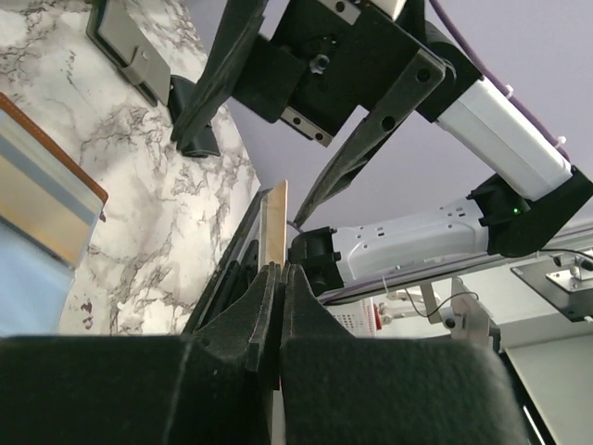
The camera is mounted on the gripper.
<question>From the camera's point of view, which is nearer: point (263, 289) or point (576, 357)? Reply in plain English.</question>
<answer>Point (263, 289) is closest.</answer>
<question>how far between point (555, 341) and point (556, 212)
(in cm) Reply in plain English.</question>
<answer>299.8 cm or so.</answer>
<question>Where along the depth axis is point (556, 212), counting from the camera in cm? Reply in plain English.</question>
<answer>40.0 cm from the camera.</answer>
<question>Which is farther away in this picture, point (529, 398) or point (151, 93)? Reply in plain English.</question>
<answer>It would be point (529, 398).</answer>
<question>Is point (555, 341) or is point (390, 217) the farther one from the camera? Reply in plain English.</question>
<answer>Point (555, 341) is further away.</answer>
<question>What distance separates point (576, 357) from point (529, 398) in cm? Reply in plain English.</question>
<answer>~50.3 cm</answer>
